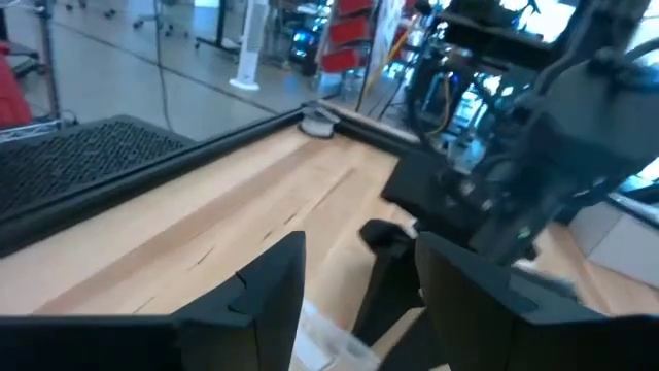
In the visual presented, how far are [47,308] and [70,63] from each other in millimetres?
3274

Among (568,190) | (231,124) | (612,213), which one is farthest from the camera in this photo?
(231,124)

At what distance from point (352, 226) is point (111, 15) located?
5577 millimetres

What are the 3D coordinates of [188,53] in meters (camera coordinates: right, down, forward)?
(-1.736, -1.644, 4.015)

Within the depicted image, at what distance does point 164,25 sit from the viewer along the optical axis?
4.41 meters

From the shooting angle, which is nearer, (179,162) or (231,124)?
(179,162)

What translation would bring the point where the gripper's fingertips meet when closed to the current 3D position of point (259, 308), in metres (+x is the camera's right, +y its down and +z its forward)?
(-0.023, 0.002, -0.050)

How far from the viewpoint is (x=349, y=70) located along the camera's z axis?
3.78 meters

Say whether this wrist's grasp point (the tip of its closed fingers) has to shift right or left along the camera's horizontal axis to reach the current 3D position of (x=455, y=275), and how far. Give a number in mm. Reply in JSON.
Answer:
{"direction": "right", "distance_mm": 19}

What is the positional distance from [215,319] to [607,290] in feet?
1.72

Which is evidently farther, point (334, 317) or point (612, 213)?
point (612, 213)

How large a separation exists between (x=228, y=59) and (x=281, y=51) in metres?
0.71

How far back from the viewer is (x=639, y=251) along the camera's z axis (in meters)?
0.44

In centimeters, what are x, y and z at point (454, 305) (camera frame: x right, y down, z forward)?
(2.9, 2.7, 7.8)

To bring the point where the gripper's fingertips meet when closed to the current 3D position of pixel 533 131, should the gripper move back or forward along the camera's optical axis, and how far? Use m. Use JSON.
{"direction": "forward", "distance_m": 0.086}

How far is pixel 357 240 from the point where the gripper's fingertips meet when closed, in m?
0.25

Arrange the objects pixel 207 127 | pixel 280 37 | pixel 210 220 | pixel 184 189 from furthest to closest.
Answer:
pixel 280 37 → pixel 207 127 → pixel 184 189 → pixel 210 220

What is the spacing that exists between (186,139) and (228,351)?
2.615ft

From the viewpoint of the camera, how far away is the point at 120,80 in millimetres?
2638

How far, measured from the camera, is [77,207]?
0.27 metres

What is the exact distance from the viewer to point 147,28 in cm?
448.8

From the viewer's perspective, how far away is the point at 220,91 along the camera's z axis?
307.6 cm

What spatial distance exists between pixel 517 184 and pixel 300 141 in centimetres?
38.6

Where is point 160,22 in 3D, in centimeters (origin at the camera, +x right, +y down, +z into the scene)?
(-230.6, -223.2, 442.6)

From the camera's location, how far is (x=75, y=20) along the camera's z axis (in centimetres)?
382.5

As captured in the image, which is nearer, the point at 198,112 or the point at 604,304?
the point at 604,304

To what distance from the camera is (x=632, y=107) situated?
174 mm
